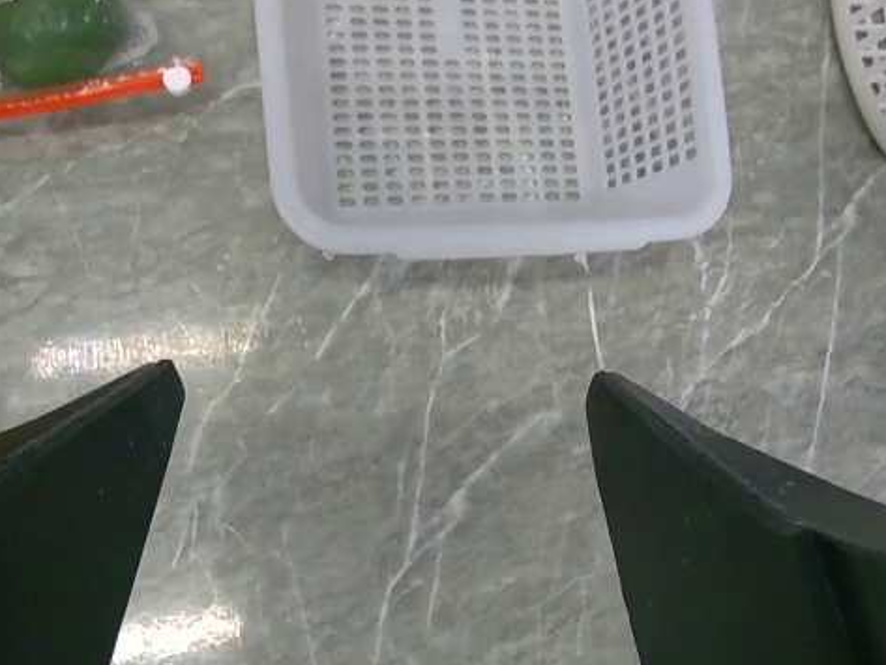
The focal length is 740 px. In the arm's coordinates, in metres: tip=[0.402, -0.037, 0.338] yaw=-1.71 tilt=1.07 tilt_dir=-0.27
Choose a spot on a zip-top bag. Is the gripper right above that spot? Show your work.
Zip-top bag: at (0, 102)
Spot straight below the gripper: (283, 410)
Gap right in the image ≈ -0.166 m
Gap up in the image ≈ 0.168 m
Image right, in the arm's axes = (cos(yaw), sin(yaw)) = (cos(-1.71), sin(-1.71)) = (-0.139, -0.990)
Image up, in the arm's axes = (-sin(yaw), cos(yaw)) = (0.990, -0.139)
Move = gap right × image right + gap up × image up = -0.166 × (-0.139, -0.990) + 0.168 × (0.990, -0.139) = (0.189, 0.141) m
Goal = tip + move = (0.402, -0.037) + (0.189, 0.141) = (0.591, 0.104) m
Length of the move = √(0.189² + 0.141²) = 0.236 m
Lined up (within 0.02 m)? 0.236 ≥ 0.02, so no
